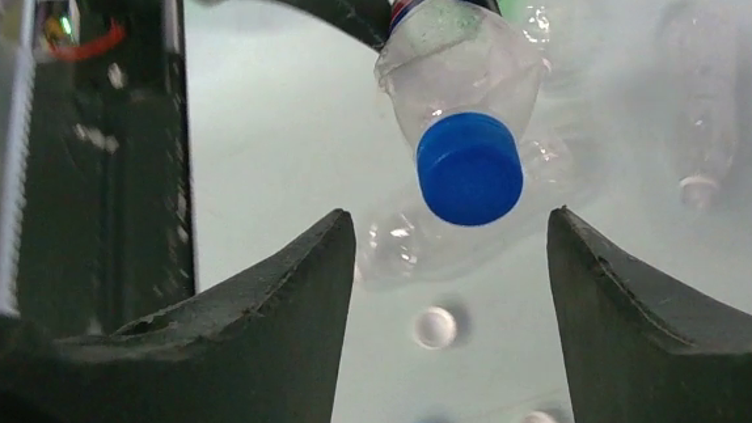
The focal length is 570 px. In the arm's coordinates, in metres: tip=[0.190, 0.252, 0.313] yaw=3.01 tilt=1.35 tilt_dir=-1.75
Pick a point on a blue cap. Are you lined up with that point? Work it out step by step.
Blue cap: at (468, 166)
Spot straight below the gripper: (382, 356)
Error right in the image ≈ 0.005 m
Error up in the image ≈ 0.015 m
Image right, in the arm's axes = (cos(yaw), sin(yaw)) = (cos(3.01), sin(3.01)) = (-0.991, 0.131)
Image up, in the arm's axes = (-sin(yaw), cos(yaw)) = (-0.131, -0.991)
Move = error right × image right + error up × image up = 0.005 × (-0.991, 0.131) + 0.015 × (-0.131, -0.991) = (-0.007, -0.014) m
New position = tip + move = (0.190, 0.252) + (-0.007, -0.014) = (0.183, 0.238) m
Distance to move = √((-0.007)² + (-0.014)²) = 0.016 m
Lined up (within 0.02 m)? 0.016 < 0.02, so yes
